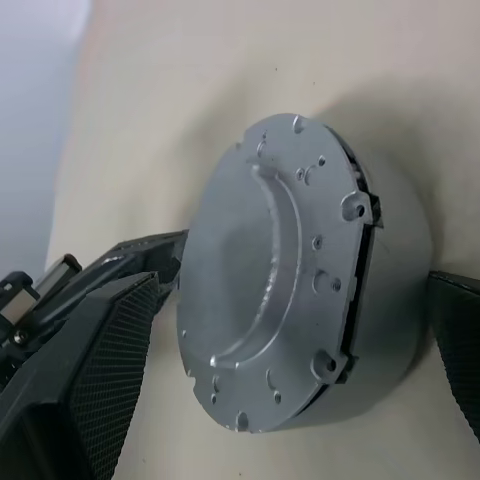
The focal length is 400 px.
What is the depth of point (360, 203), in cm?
8.0
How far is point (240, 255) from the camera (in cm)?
11.4
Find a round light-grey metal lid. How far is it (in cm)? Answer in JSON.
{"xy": [267, 280], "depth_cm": 9.9}
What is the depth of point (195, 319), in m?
0.129
